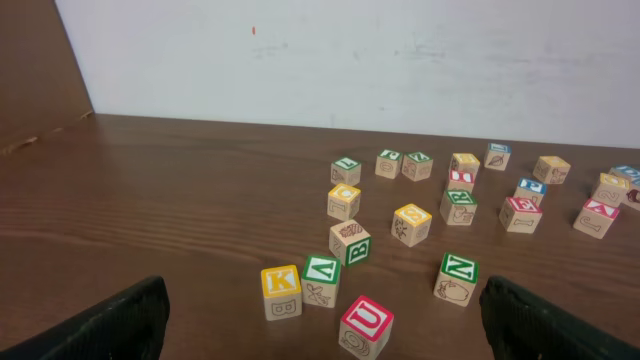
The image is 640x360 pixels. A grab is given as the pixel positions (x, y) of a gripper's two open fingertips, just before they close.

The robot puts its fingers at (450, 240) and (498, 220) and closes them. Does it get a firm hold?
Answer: No

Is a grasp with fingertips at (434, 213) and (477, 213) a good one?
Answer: Yes

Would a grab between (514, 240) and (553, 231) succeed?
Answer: No

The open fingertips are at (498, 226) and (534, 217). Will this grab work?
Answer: Yes

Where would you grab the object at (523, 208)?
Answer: [[482, 217], [553, 227]]

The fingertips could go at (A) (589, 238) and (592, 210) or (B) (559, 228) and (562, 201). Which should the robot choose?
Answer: A

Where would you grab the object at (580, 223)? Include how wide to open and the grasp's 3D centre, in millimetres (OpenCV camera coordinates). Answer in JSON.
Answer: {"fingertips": [[565, 224], [620, 226]], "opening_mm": 63, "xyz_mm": [315, 53, 375]}

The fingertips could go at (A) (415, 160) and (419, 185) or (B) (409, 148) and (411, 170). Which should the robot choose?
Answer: A

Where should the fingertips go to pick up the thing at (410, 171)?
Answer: [[371, 167], [434, 174]]

